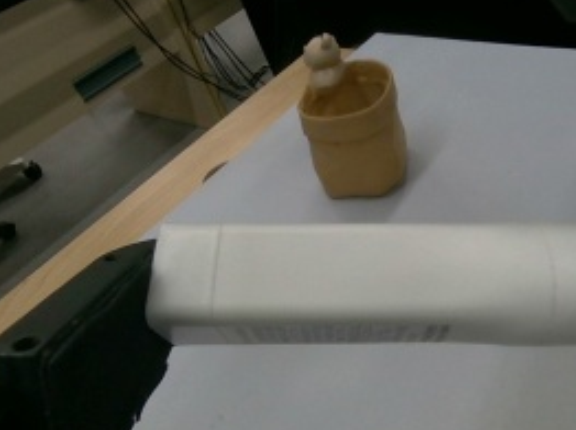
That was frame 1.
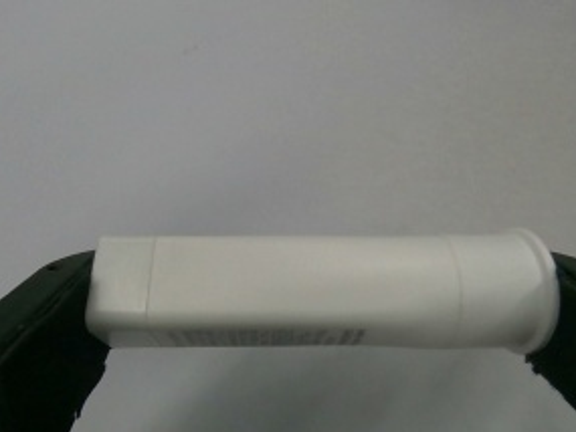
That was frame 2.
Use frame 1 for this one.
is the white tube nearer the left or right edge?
Right.

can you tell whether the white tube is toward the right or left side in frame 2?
Left.

